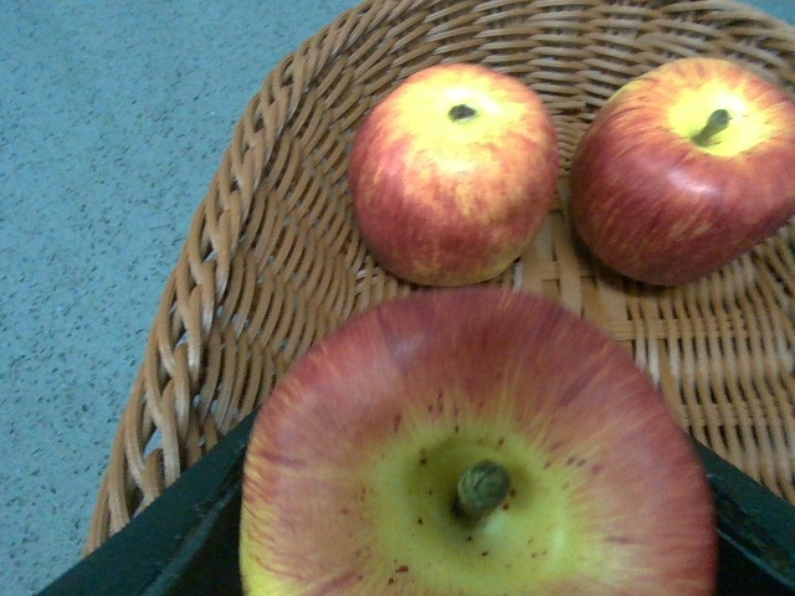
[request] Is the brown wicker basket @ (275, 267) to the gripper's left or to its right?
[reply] left
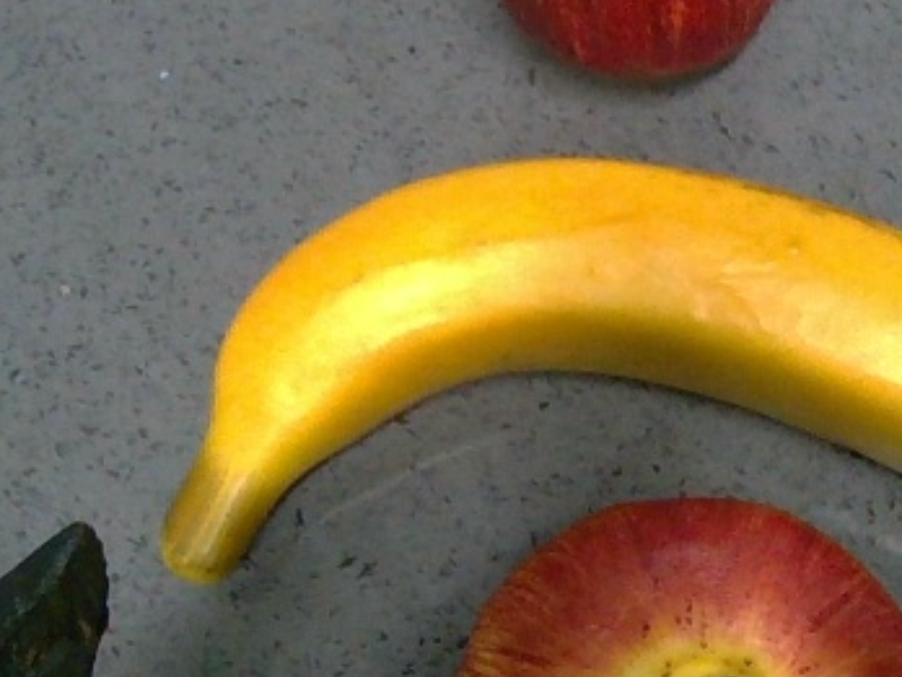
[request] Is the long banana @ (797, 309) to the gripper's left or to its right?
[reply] right
